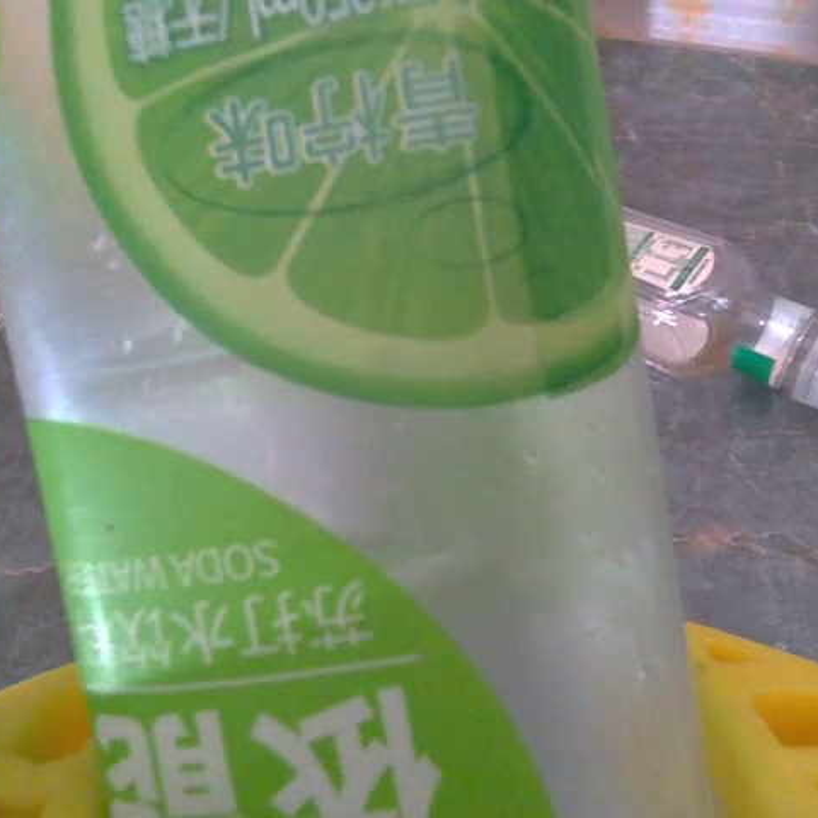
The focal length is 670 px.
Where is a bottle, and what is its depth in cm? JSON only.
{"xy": [322, 336], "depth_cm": 4.8}
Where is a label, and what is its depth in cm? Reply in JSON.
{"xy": [363, 188], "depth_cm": 4.7}
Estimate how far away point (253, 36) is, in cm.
4.6
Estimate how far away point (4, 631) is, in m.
0.377
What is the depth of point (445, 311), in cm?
4.8
